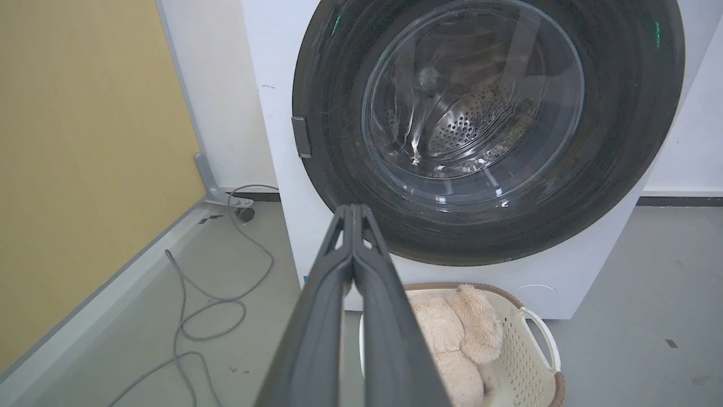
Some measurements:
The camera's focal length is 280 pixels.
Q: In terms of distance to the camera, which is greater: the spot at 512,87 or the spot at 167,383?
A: The spot at 167,383.
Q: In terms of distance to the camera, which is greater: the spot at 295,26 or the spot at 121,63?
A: The spot at 121,63.
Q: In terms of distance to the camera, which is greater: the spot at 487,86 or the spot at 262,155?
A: The spot at 262,155.
